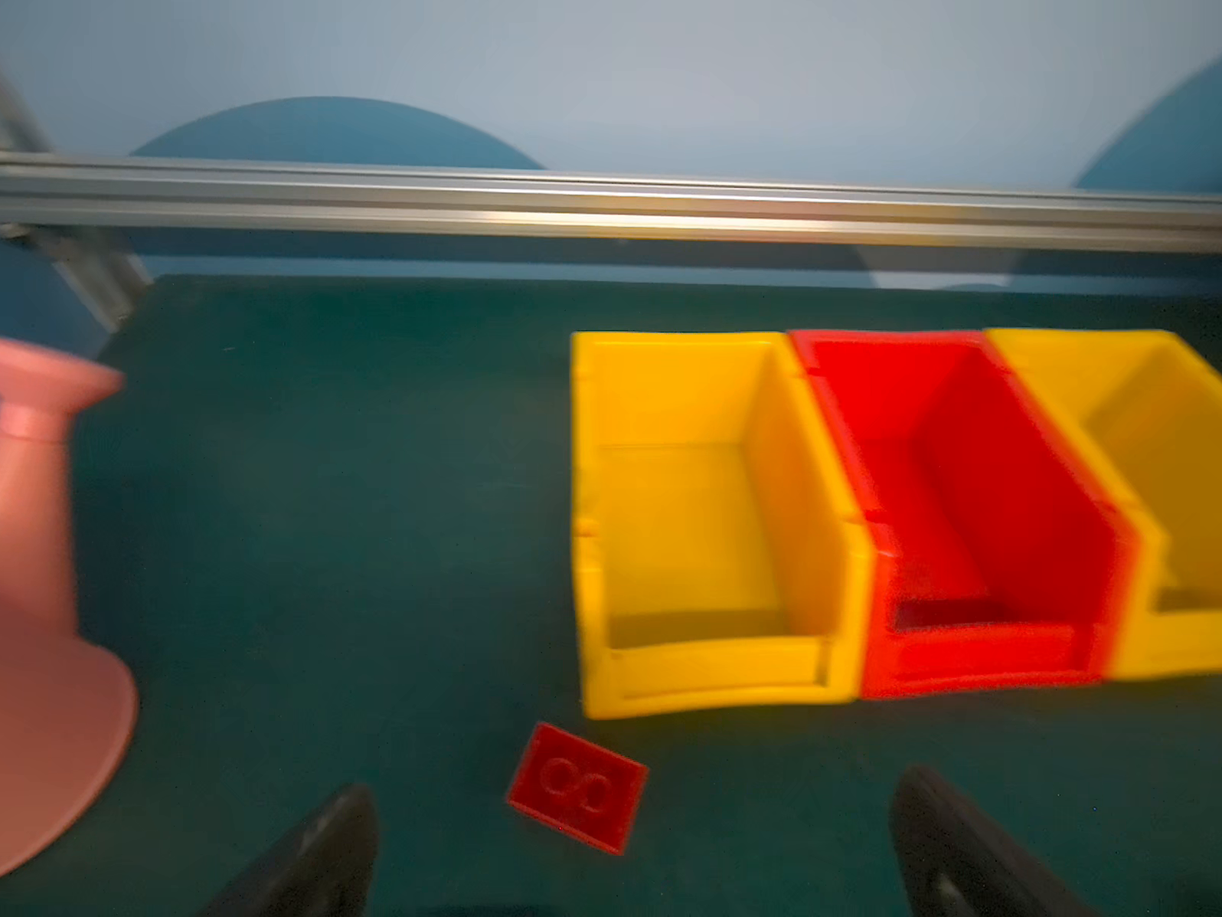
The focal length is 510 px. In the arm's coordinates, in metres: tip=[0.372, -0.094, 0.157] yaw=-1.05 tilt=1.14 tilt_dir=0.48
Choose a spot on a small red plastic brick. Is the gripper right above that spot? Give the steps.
Small red plastic brick: pixel (577, 785)
Where the gripper would land: (603, 845)
Gap right in the image ≈ -0.012 m
Gap up in the image ≈ 0.019 m
Image right, in the arm's axes = (cos(yaw), sin(yaw)) = (cos(-1.05), sin(-1.05)) = (0.498, -0.867)
Image up, in the arm's axes = (-sin(yaw), cos(yaw)) = (0.867, 0.498)
Move = gap right × image right + gap up × image up = -0.012 × (0.498, -0.867) + 0.019 × (0.867, 0.498) = (0.010, 0.020) m
Goal = tip + move = (0.372, -0.094) + (0.010, 0.020) = (0.382, -0.074) m
Distance to move = √(0.010² + 0.020²) = 0.022 m
Lined up (within 0.02 m)? 0.022 ≥ 0.02, so no
